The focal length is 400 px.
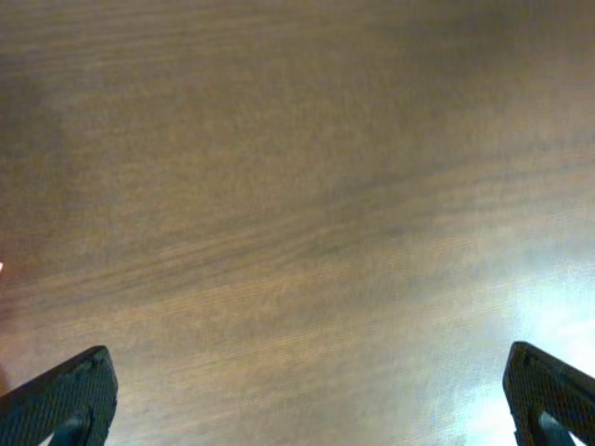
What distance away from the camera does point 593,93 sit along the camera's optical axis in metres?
0.337

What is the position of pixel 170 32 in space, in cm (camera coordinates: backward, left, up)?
(-30.5, 9.5, 14.3)

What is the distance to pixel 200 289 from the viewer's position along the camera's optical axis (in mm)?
302

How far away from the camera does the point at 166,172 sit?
11.88 inches

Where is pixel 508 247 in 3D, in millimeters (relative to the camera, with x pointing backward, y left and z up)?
(-326, -175, -20)

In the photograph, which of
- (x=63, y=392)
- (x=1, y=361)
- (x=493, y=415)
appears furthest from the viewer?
(x=493, y=415)

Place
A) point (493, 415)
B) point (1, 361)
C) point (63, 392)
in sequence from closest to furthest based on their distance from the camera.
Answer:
point (63, 392)
point (1, 361)
point (493, 415)

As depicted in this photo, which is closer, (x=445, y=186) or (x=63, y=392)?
(x=63, y=392)

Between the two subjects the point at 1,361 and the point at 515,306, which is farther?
the point at 515,306

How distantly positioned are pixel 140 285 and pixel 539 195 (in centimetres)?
32.8

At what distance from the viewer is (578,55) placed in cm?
33.7

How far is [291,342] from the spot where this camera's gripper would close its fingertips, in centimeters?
22.0

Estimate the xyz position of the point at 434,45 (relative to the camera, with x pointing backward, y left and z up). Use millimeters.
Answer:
(-324, -112, 146)

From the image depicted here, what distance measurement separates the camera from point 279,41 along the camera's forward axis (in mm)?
312

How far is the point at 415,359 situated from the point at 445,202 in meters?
0.128

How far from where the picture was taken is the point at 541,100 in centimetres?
33.2

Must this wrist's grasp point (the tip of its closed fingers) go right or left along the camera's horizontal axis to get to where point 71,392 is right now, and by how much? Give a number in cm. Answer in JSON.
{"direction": "left", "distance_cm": 4.7}

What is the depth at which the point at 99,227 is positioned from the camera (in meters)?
0.297

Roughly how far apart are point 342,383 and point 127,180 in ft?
0.733

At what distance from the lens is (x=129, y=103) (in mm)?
301

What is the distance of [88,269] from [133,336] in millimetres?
58

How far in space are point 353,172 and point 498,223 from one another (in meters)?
0.129

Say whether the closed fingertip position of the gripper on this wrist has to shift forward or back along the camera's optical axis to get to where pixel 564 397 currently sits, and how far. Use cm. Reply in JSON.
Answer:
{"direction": "back", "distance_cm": 2.3}

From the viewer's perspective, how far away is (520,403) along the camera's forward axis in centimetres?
8.7

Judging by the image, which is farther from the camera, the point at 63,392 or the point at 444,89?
the point at 444,89

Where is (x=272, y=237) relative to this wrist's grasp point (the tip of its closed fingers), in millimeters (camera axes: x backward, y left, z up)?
(-213, 22, 23)

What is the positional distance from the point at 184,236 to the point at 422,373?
215 millimetres
